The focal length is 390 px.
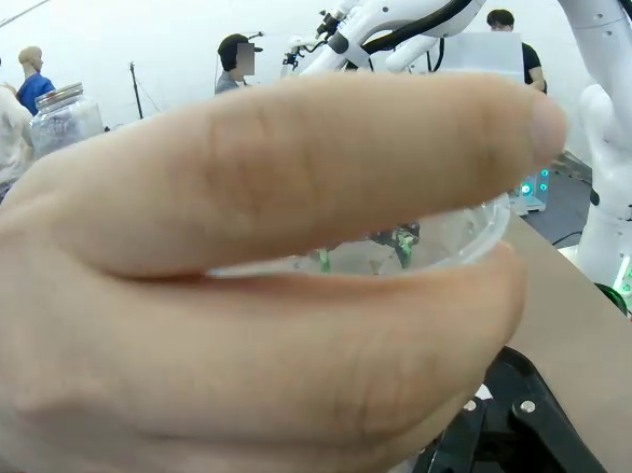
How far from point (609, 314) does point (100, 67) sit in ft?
14.208

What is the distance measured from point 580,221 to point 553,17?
1983 mm

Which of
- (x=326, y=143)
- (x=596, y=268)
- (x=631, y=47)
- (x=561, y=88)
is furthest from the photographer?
(x=561, y=88)

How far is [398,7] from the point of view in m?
0.466

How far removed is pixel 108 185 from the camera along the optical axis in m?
0.053

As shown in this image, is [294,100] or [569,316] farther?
[569,316]

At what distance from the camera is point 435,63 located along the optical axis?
2188 millimetres

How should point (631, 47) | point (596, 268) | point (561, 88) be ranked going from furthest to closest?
1. point (561, 88)
2. point (596, 268)
3. point (631, 47)

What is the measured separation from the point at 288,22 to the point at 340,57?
3.417 metres

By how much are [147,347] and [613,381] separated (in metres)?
0.499

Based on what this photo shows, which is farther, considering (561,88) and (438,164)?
(561,88)

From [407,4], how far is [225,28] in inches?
137.55

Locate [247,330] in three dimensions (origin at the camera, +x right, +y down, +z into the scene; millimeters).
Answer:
(-12, 15, 63)

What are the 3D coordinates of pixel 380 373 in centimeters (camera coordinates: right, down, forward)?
(1.1, 2.3, 6.1)

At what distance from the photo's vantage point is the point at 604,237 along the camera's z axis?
600 mm

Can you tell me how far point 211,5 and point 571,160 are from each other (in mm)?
3774

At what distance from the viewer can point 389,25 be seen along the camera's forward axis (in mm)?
485

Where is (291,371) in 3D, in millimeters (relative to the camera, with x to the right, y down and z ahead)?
(-4, 22, 61)

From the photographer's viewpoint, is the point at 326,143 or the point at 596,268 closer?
the point at 326,143

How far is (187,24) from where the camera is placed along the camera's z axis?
10.748 feet

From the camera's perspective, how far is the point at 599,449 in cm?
27.5

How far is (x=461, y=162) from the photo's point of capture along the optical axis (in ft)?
0.200

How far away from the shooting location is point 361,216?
64 mm
